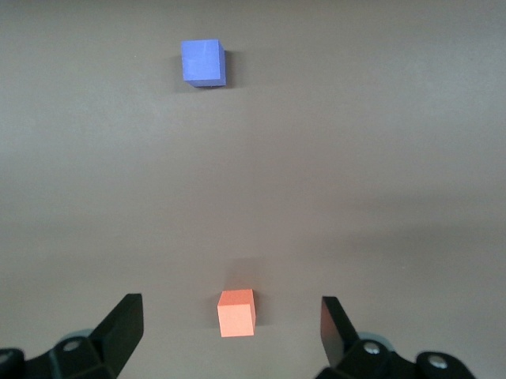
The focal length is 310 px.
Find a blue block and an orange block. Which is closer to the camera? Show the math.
Blue block: at (202, 55), depth: about 47.7 cm
Orange block: at (236, 304), depth: about 55.7 cm
Compare the depths: 47.7 < 55.7
Closer to the camera: blue block
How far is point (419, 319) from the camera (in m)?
0.601
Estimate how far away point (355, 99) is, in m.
0.534
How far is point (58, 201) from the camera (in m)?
0.595
